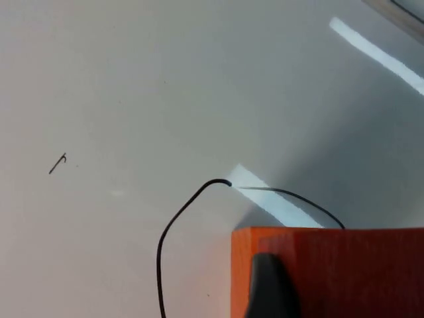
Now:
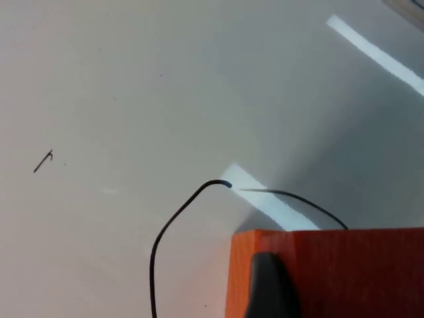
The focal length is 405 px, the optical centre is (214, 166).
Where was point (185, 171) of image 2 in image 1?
[188, 172]
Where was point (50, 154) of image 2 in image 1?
[64, 156]
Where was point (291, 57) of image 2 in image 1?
[290, 60]
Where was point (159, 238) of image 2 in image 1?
[164, 235]
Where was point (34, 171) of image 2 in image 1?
[49, 173]
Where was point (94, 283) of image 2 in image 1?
[103, 277]
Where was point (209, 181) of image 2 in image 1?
[210, 181]
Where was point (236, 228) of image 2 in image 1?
[237, 225]
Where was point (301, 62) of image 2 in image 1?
[300, 64]
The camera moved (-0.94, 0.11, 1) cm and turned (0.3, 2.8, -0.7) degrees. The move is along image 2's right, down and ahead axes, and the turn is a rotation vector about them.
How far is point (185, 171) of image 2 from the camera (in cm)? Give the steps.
In image 1: (188, 172)
Lens distortion: small
With the camera's turn undone = (188, 172) rotated by (-0.3, -2.8, 0.7) degrees = (168, 174)
Shift in x = 168 - 185 = -17 px
Pixels from centre = 168 - 214 = -46 px
Depth = (focal length * move right - pixels from centre * move ahead) / shift = (405 * (-0.94) - (-46) * 1) / (-17) = (-380.7 - (-46)) / (-17) = -334.7 / (-17) = 19.7 cm
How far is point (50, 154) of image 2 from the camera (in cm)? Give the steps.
In image 1: (64, 156)
Lens distortion: small
With the camera's turn undone = (64, 156) rotated by (-0.3, -2.8, 0.7) degrees = (41, 156)
Shift in x = 41 - 50 = -9 px, too small to triangulate
Estimated depth ≈ 19.3 cm
